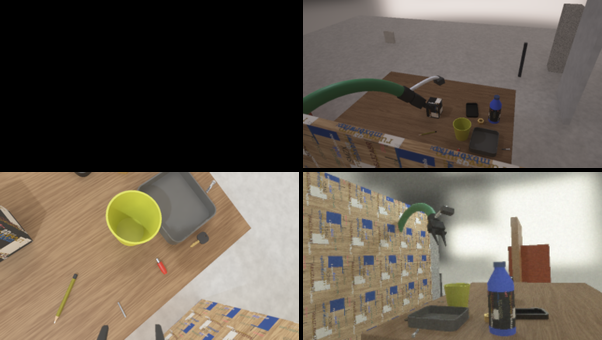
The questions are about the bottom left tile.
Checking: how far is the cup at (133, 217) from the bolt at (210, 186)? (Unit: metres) 0.209
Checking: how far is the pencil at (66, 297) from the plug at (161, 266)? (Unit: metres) 0.194
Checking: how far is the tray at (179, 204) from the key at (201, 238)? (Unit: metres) 0.096
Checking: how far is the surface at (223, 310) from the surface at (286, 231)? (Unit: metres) 0.966
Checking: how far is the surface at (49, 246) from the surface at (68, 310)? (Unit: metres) 0.129
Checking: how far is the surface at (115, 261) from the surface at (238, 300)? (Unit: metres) 1.089
